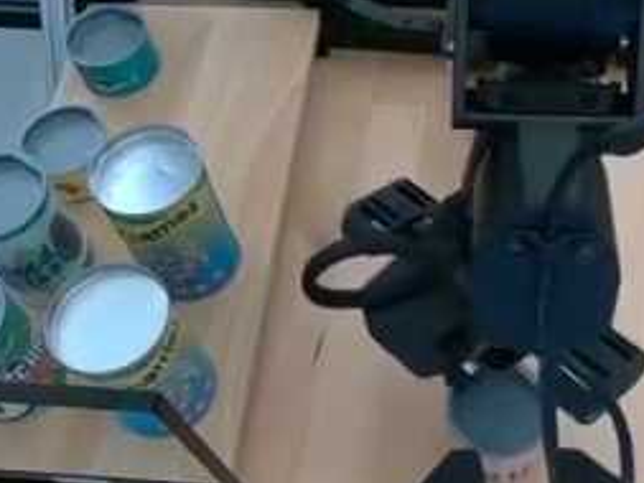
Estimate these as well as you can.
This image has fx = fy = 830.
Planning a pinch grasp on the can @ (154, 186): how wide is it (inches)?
2.3 in or so.
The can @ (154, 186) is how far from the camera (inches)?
It's about 19.0 in away.
